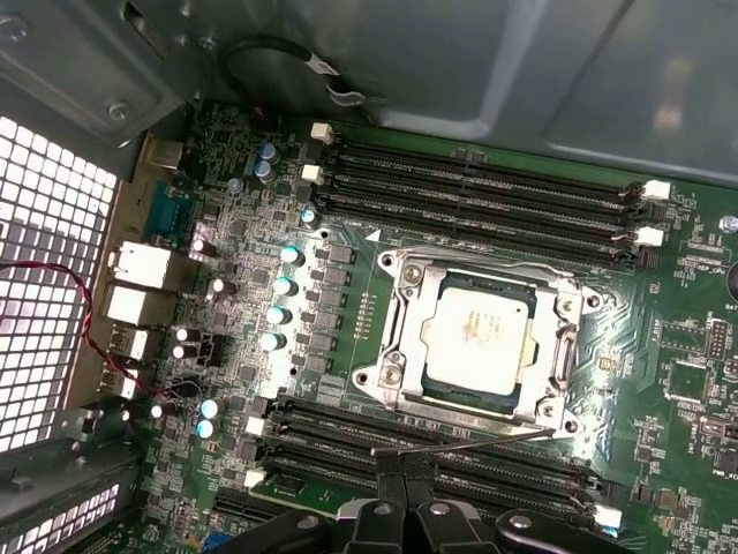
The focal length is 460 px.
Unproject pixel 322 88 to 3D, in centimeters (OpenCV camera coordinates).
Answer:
(-2.0, -8.7, 20.2)

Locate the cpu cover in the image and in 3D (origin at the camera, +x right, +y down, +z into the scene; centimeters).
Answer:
(562,338), at (8.5, 2.4, 19.8)

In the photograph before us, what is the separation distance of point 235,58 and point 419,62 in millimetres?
75

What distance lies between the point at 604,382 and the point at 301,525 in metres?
0.16

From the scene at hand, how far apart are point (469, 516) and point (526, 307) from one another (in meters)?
0.11

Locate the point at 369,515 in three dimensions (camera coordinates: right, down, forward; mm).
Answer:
(1, 52, 102)

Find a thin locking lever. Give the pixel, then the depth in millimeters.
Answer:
(496, 439), 200 millimeters

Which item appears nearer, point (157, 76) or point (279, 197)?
point (157, 76)

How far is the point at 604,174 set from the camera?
8.18 inches

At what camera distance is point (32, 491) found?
0.540 feet

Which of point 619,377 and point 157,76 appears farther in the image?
point 619,377

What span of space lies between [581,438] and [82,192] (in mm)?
230

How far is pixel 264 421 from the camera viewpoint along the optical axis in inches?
7.64

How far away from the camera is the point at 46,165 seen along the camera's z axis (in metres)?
0.16

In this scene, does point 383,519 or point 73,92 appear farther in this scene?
point 73,92

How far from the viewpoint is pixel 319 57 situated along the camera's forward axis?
18.1 centimetres

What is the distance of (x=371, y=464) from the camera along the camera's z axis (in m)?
0.20

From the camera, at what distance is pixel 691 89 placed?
0.15 m

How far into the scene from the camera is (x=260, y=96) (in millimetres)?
216
